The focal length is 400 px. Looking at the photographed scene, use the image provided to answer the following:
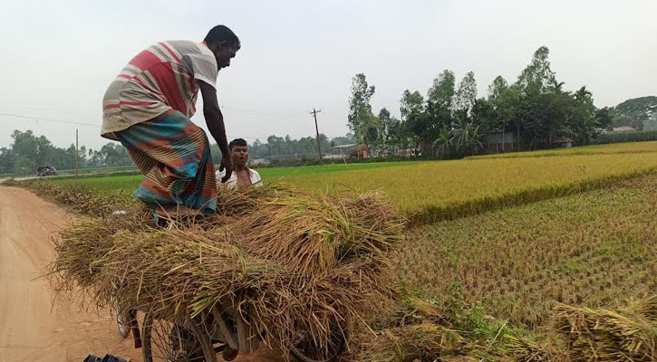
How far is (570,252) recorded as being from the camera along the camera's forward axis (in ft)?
17.0

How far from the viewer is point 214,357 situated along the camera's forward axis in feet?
6.70

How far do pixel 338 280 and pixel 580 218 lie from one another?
698 centimetres

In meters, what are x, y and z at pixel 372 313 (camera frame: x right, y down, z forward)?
(0.24, 0.73, 2.21)

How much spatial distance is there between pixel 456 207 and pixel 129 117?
22.7 ft

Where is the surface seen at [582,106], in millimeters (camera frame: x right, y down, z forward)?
(23961, -7060, 38125)

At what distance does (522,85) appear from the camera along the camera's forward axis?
43469mm

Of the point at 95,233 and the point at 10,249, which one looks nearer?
the point at 95,233

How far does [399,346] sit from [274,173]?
69.6 ft

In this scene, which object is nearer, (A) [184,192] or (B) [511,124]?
(A) [184,192]

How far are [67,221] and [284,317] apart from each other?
6.58ft

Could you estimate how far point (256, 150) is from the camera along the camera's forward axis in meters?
75.8

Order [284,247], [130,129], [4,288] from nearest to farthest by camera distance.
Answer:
[284,247]
[130,129]
[4,288]

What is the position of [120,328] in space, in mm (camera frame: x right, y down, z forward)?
(-1770, 1258, 3428)

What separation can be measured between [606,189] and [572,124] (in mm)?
31674

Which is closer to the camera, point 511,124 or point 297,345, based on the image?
point 297,345

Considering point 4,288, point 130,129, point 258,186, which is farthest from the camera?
point 4,288

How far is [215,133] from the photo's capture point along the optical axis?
92.6 inches

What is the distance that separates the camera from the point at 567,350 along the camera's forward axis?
1.50 metres

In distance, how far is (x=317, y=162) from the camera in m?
32.0

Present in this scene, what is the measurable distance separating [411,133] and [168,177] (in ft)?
130

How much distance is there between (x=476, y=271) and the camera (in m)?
4.68

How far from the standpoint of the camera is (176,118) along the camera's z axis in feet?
7.48
